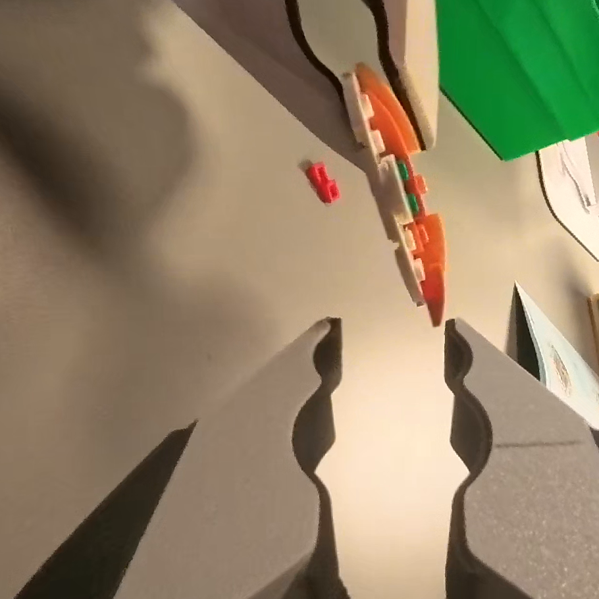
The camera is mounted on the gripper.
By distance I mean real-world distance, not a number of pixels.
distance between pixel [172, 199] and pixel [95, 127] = 3cm
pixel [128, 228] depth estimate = 17cm
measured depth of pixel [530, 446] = 8cm
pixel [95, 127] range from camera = 18cm
